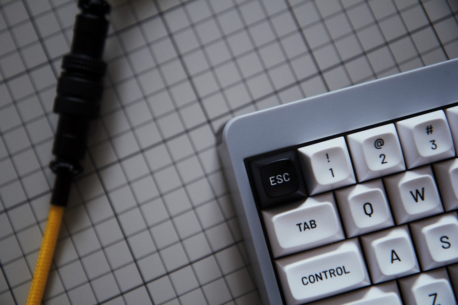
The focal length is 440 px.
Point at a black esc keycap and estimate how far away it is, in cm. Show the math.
Pixel: (277, 178)
Opposite edges: (252, 186), (301, 171)
Apparent size = sqrt((301 - 252)^2 + (186 - 171)^2) = 51 px
Physical size ≈ 1.9 cm
Distance = focal length * physical size / apparent size = 440 * 1.9 / 51 = 16.4 cm
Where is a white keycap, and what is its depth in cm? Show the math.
Pixel: (302, 225)
Opposite edges: (268, 234), (336, 216)
Apparent size = sqrt((336 - 268)^2 + (234 - 216)^2) = 70 px
Physical size ≈ 2.5 cm
Distance = focal length * physical size / apparent size = 440 * 2.5 / 70 = 15.7 cm
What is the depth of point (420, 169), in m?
0.161
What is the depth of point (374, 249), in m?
0.157
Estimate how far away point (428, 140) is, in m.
0.159
